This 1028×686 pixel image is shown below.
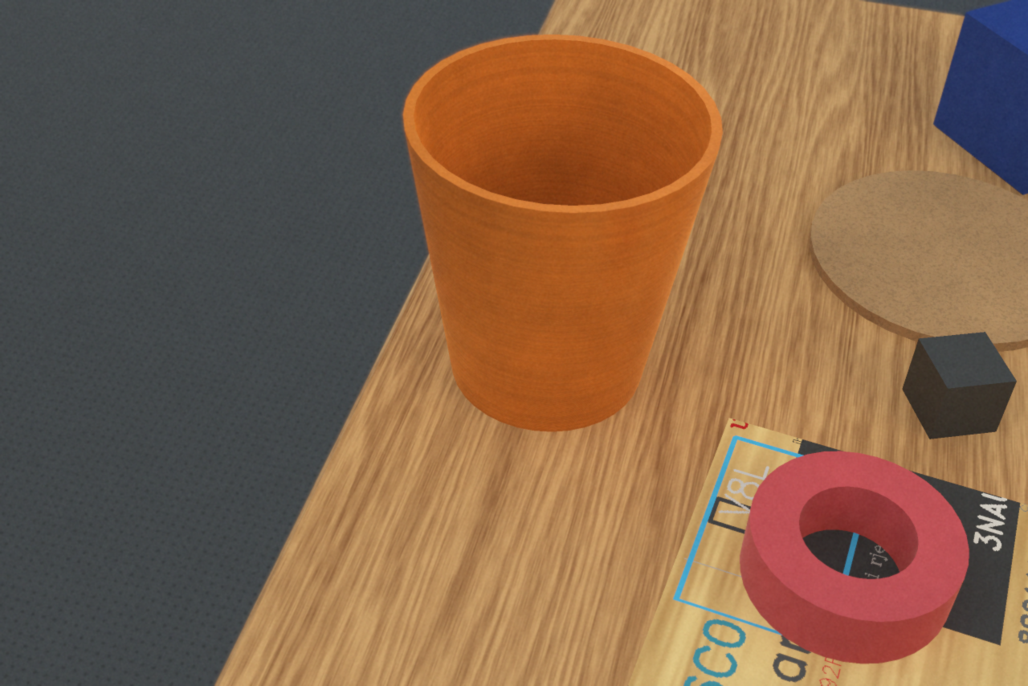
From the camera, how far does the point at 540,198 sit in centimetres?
42.6

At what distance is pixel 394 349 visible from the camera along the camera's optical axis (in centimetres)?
43.3

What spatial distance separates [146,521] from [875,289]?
1.245 meters

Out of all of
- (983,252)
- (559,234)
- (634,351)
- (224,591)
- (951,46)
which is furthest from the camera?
(224,591)

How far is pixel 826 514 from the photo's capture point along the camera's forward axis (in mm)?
376

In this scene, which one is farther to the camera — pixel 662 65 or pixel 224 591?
pixel 224 591

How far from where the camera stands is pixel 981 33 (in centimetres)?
50.1

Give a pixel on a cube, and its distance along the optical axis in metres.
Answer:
(958,385), 0.396 metres

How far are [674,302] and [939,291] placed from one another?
92 millimetres

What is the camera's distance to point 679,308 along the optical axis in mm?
452

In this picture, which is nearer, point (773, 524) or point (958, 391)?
point (773, 524)

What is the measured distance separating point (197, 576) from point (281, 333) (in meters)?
0.410

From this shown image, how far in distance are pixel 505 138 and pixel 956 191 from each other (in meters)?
0.193

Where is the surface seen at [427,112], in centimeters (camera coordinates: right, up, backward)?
(-2.5, 6.7, -37.9)

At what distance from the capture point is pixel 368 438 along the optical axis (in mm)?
403

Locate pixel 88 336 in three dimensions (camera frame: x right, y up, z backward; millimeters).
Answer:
(-574, 8, -1775)

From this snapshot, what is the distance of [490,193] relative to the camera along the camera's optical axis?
33.8cm

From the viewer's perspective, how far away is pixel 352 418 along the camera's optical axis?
410 millimetres
